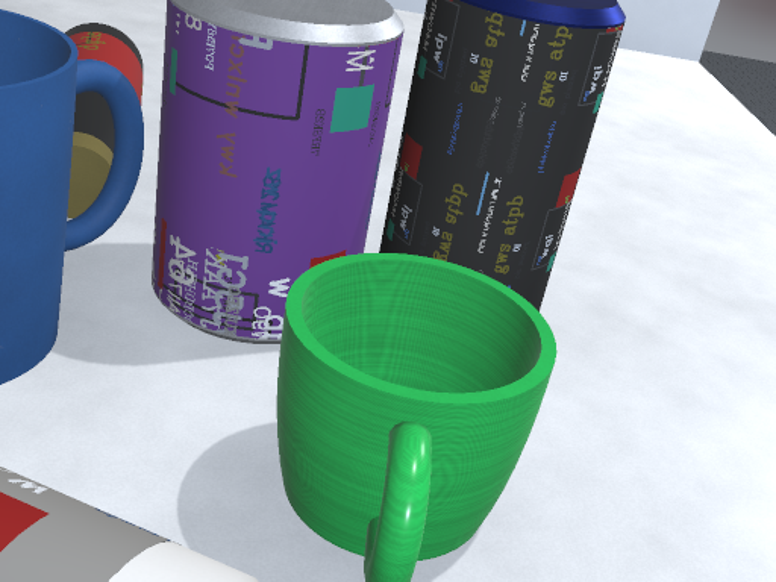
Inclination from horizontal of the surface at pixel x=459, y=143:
90 deg
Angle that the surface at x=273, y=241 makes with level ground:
90 deg
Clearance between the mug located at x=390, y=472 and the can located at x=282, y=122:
3.4 centimetres
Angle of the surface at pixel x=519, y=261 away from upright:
0 deg
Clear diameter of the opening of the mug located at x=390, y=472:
6.3 centimetres
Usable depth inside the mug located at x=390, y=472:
5.4 centimetres
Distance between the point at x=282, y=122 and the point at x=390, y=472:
12.0 centimetres
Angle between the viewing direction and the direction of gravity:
61 deg
